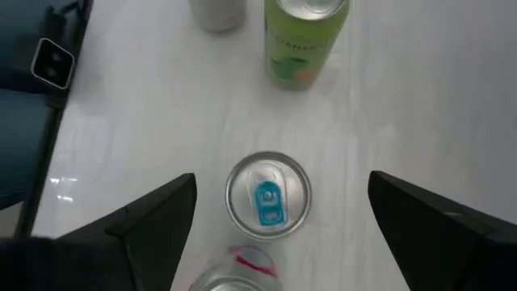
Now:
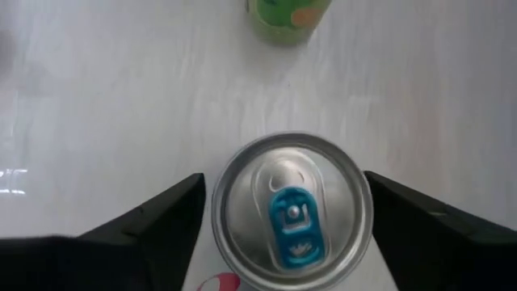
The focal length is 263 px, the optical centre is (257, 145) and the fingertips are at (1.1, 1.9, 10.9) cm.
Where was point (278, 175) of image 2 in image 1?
[261, 174]
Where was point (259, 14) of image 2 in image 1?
[272, 70]
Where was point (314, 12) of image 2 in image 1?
[310, 71]
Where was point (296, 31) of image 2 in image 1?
[299, 83]
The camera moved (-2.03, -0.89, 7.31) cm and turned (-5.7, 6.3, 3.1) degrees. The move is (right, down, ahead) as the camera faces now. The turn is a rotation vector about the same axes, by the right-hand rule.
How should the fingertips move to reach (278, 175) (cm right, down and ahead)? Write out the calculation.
Match in image 1: (261, 174)
Lens distortion: small
Corrected for the turn = (261, 174) rotated by (5.7, -6.3, -3.1) degrees = (233, 148)
Parallax in x = 233 - 278 = -45 px
Pixels from centre = 233 - 257 = -24 px
Depth = (focal length * move right - pixels from centre * move ahead) / parallax = (263 * (-2.03) - (-24) * 7.31) / (-45) = (-533.89 - (-175.44)) / (-45) = -358.45 / (-45) = 8.0 cm
Right of the camera = (x - centre x) * depth / focal length = (278 - 257) * 8.0 / 263 = 0.6 cm
Down from the camera = (y - centre y) * depth / focal length = (175 - 145) * 8.0 / 263 = 0.9 cm
Offset = (right, down, depth) - fingertips = (0.6, 0.9, 8.0) - (1.1, 1.9, 10.9) = (-0.5, -1.0, -2.9) cm
If I closed now, would that point be between the fingertips? no
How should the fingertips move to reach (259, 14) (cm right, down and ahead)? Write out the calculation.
Match in image 1: (272, 70)
Lens distortion: small
Corrected for the turn = (272, 70) rotated by (5.7, -6.3, -3.1) degrees = (238, 41)
Parallax in y = 41 - 14 = 27 px
Pixels from centre = 41 - 145 = -104 px
Depth = (focal length * move down - pixels from centre * move ahead) / parallax = (263 * (-0.89) - (-104) * 7.31) / 27 = (-234.07 - (-760.24)) / 27 = 526.17 / 27 = 19.5 cm
Right of the camera = (x - centre x) * depth / focal length = (259 - 257) * 19.5 / 263 = 0.1 cm
Down from the camera = (y - centre y) * depth / focal length = (14 - 145) * 19.5 / 263 = -9.7 cm
Offset = (right, down, depth) - fingertips = (0.1, -9.7, 19.5) - (1.1, 1.9, 10.9) = (-1.0, -11.6, 8.6) cm
If I closed now, would that point be between the fingertips? no
